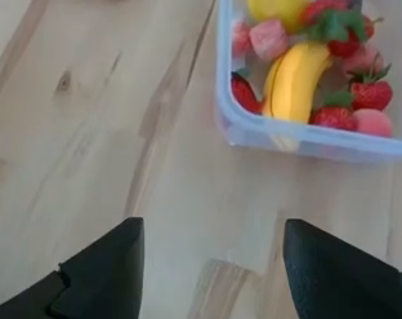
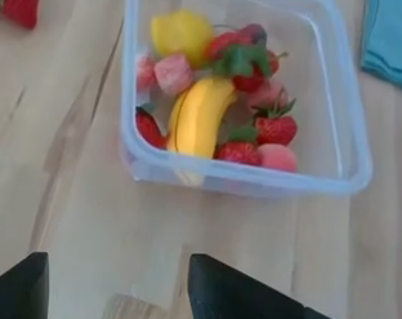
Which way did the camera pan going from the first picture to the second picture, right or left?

right

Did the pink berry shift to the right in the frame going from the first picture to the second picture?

no

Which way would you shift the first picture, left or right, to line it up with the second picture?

left

